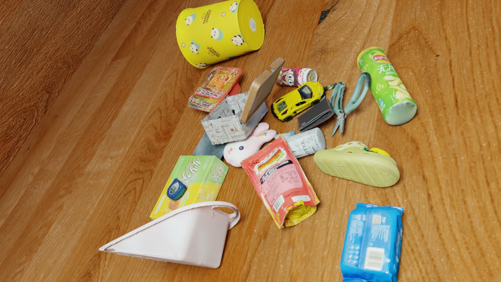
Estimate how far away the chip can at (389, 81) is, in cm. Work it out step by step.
Edges: (368, 48), (405, 123)
Real size across the line of sight: about 19.5 cm
Size in the image = sqrt((405 - 368)^2 + (123 - 48)^2) = 84 px
Focal length: about 360 px
Distance from the camera = focal length * real size / size in the image = 360 * 19.5 / 84 = 83.6 cm
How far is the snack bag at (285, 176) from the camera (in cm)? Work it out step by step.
Edges: (261, 149), (303, 220)
Real size across the line of sight: about 18.9 cm
Size in the image = sqrt((303 - 261)^2 + (220 - 149)^2) = 82 px
Distance from the camera = focal length * real size / size in the image = 360 * 18.9 / 82 = 83.0 cm
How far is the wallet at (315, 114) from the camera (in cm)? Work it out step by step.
Edges: (298, 129), (331, 105)
Real size across the line of sight: about 10.3 cm
Size in the image = sqrt((331 - 298)^2 + (129 - 105)^2) = 41 px
Distance from the camera = focal length * real size / size in the image = 360 * 10.3 / 41 = 90.4 cm
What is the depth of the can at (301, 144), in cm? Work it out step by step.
Edges: (288, 146), (324, 136)
Real size across the line of sight: about 9.2 cm
Size in the image = sqrt((324 - 288)^2 + (146 - 136)^2) = 37 px
Distance from the camera = focal length * real size / size in the image = 360 * 9.2 / 37 = 89.5 cm
